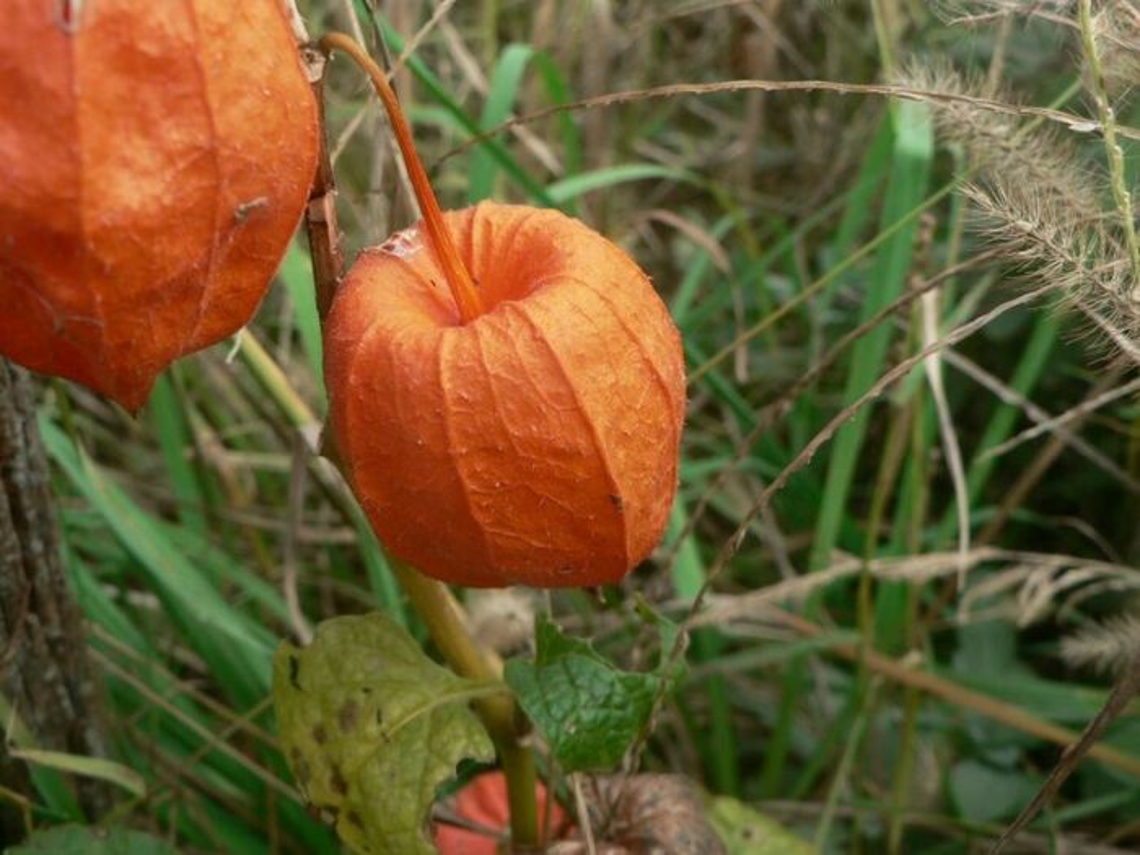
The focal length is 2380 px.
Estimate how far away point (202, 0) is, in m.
0.253
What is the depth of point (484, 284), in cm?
30.8
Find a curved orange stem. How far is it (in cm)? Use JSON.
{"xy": [419, 179], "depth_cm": 29.3}
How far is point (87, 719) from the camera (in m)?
0.402
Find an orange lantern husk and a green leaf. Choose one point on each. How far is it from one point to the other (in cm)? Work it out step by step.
Orange lantern husk: pixel (508, 403), depth ≈ 28.0 cm
Green leaf: pixel (587, 697), depth ≈ 33.2 cm
Difference in the image plane ≈ 4.2 cm
Depth difference = 33.2 − 28.0 = 5.2 cm
Total distance = √(difference in the image plane² + depth difference²) = √(4.2² + 5.2²) = 6.7 cm
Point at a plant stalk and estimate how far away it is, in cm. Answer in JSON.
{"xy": [412, 580], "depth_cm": 33.9}
